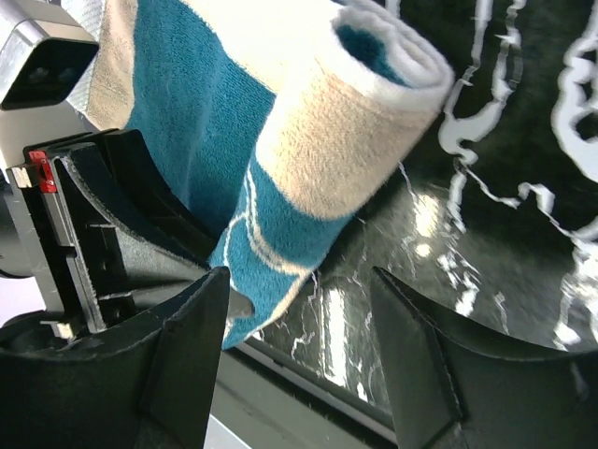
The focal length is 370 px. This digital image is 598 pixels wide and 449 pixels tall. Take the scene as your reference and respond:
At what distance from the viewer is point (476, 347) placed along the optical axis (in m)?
0.070

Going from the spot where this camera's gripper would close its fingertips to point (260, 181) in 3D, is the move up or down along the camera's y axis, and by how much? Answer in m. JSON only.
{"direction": "up", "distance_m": 0.038}

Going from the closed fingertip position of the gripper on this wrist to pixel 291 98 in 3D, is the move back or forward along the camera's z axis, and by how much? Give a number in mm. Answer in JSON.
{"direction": "back", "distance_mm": 23}

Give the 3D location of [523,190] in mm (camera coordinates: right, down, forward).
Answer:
(85, -15, 139)

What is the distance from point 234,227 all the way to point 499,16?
0.133m

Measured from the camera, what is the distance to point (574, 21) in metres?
0.113

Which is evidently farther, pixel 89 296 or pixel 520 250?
pixel 89 296

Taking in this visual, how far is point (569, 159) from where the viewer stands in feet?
0.415

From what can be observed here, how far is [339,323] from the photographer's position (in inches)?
9.22

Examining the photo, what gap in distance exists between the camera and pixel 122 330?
0.084m

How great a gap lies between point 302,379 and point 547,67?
25.4cm

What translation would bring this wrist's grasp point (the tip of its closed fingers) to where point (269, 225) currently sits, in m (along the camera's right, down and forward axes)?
(-0.013, -0.020, 0.009)

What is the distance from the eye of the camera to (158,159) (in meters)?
0.259

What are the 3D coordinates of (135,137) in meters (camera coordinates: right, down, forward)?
(-0.098, -0.054, 0.214)

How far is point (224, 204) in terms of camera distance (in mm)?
220

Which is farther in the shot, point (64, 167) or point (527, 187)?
point (64, 167)

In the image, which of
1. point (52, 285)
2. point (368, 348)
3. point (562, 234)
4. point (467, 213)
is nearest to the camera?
point (562, 234)

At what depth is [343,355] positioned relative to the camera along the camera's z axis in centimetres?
24.3

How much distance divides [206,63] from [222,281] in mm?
124

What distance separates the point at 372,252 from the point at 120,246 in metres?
0.131

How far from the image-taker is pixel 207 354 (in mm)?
115

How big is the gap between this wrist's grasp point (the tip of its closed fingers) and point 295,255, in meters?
0.020

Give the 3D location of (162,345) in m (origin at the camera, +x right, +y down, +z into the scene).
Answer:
(-0.030, 0.025, 0.079)

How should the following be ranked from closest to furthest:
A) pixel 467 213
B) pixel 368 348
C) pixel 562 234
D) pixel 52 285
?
pixel 562 234, pixel 467 213, pixel 52 285, pixel 368 348

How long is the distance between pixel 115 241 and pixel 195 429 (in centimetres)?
11.4

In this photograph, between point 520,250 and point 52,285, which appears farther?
point 52,285

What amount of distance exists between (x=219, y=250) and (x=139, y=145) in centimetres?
8.6
